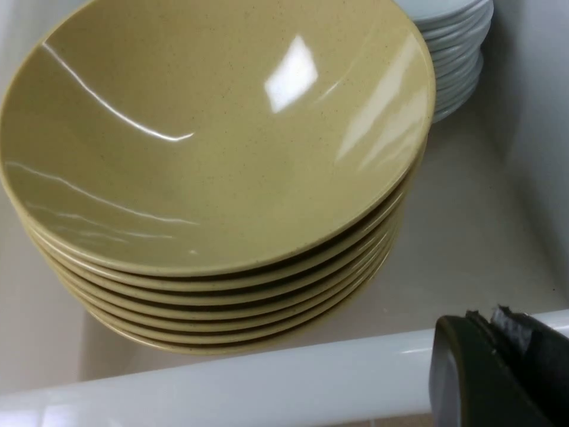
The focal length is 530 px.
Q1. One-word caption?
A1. Bowls

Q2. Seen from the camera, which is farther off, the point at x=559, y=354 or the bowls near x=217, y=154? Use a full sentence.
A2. Of the two, the point at x=559, y=354 and the bowls near x=217, y=154, the farther is the bowls near x=217, y=154.

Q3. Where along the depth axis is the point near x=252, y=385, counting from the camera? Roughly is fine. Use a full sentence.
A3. The distance from the camera to the point near x=252, y=385 is 21 centimeters.

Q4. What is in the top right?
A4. It's a stack of pale white dishes.

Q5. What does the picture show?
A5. A stack of glossy tan bowls sits on a white shelf, with a stack of pale dishes behind it and part of a black gripper in the corner.

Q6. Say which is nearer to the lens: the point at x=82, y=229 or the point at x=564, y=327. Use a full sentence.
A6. Checking the point at x=82, y=229 against the point at x=564, y=327, the one with less depth is the point at x=564, y=327.

